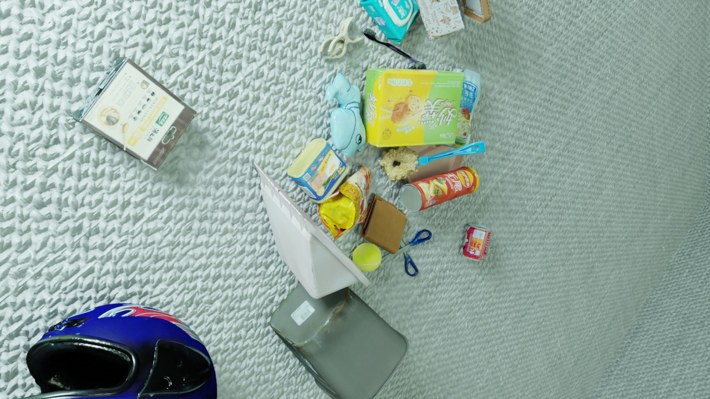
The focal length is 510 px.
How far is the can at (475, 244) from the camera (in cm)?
143.1
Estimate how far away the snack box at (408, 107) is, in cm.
109.1
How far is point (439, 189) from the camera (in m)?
1.18
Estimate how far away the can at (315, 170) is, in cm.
100.3
